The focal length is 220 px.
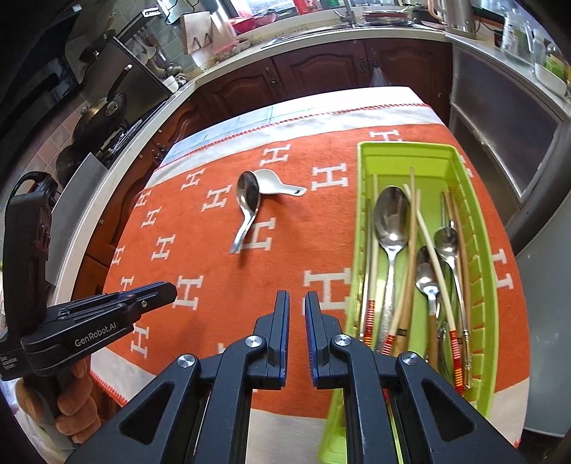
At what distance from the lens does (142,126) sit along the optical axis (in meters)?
0.546

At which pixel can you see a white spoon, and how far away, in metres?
(276, 183), 0.280 metres

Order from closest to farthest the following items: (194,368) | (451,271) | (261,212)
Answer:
(194,368), (451,271), (261,212)

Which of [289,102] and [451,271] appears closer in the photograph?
[451,271]

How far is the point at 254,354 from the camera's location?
7.4cm

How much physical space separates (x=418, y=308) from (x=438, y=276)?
0.034m

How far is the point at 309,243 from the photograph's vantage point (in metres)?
0.233

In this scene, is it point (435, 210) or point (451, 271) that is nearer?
point (451, 271)

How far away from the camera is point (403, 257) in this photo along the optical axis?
191 millimetres

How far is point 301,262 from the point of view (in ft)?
0.738

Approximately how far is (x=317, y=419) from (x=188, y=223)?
1.033 feet

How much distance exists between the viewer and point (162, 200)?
387 millimetres

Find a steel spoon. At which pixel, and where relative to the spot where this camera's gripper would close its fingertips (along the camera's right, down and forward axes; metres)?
(247,207), offset (-0.062, -0.087, 0.151)

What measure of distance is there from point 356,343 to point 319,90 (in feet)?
3.180

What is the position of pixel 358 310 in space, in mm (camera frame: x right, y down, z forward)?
(51, 51, 164)

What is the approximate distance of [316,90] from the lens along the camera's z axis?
2.456 feet

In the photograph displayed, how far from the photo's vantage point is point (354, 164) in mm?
271

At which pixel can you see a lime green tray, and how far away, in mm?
(360,213), 178 mm

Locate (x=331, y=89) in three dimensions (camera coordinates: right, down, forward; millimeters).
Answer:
(154, -655, 742)

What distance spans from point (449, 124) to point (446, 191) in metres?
0.916
